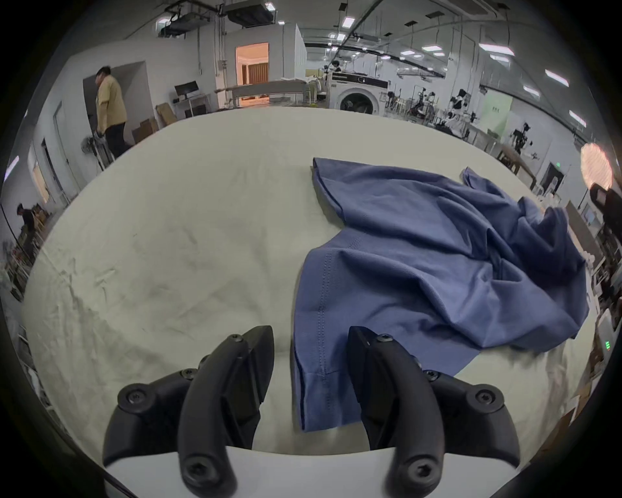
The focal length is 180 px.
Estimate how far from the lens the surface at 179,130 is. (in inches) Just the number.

19.2

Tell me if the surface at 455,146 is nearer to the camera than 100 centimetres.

yes

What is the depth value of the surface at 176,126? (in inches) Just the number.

22.1

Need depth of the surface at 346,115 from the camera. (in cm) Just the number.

54.3

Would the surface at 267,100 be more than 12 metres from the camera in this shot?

no

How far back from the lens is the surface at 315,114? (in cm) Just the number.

52.1

